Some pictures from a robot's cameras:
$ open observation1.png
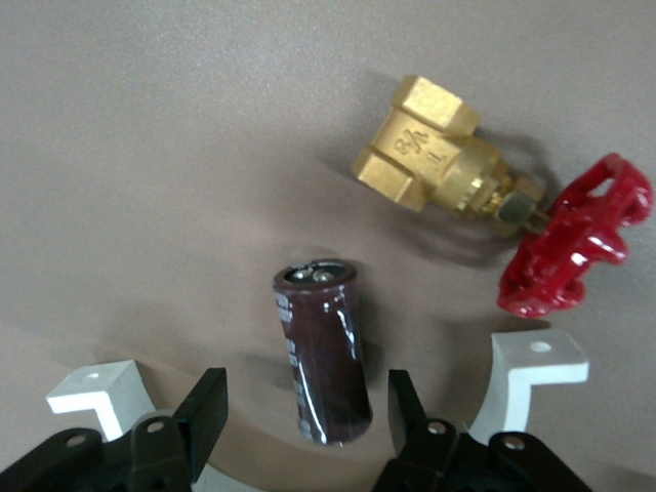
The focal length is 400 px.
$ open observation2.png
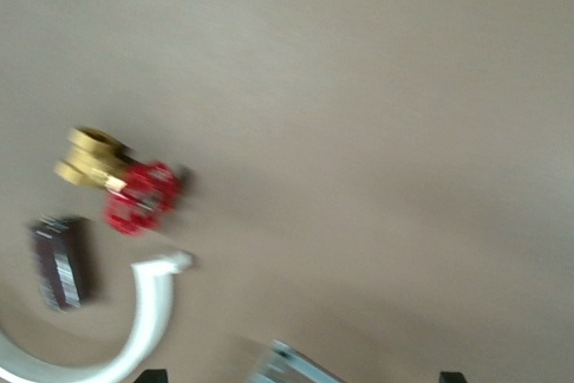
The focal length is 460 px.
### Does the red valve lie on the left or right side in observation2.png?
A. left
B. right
A

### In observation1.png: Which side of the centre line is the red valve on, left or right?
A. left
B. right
B

